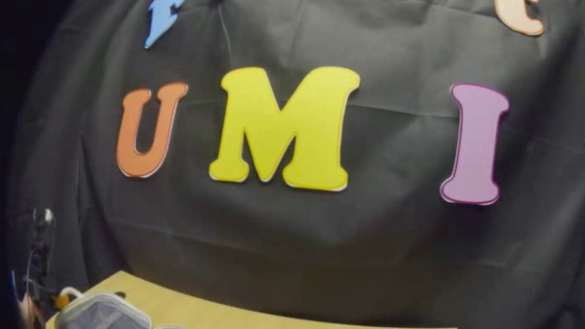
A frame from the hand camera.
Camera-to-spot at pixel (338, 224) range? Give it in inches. 26.1 inches
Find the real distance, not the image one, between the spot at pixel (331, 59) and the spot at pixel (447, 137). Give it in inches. 14.2 inches
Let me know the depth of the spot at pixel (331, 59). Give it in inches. 28.6 inches
